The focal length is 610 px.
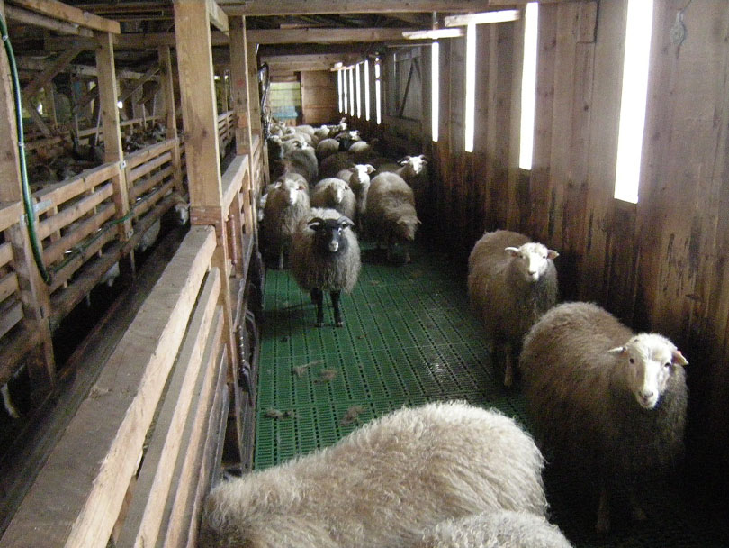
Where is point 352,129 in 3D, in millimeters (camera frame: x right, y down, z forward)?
(-466, -5543, 23328)

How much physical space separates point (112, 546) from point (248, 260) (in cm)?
466

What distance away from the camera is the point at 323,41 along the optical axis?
9289 mm

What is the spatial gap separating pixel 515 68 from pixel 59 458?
605cm

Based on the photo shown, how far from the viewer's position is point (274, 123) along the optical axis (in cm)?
2355

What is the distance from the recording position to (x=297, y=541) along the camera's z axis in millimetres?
2057

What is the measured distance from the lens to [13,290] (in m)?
3.34

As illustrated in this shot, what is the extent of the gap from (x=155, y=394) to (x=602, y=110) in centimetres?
409

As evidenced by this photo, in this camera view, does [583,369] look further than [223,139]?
No

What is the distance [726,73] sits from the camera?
10.6 ft

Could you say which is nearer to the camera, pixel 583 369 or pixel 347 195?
pixel 583 369

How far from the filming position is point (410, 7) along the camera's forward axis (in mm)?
5707

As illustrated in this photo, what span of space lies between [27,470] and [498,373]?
362cm

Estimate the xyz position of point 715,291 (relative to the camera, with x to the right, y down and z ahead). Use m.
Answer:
(1.97, 0.10, 3.41)

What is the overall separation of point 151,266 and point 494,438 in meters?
4.04

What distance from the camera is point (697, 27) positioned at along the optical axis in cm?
346

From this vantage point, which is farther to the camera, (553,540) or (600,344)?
(600,344)

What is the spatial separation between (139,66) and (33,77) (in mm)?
3639

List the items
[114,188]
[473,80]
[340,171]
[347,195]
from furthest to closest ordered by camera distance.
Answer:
[340,171]
[347,195]
[473,80]
[114,188]

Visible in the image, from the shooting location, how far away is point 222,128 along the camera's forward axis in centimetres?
1585

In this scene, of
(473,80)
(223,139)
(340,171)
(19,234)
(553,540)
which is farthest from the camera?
(223,139)

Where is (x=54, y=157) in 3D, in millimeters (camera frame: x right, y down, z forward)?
(-4518, -1699, 8859)

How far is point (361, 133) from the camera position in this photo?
2002 cm
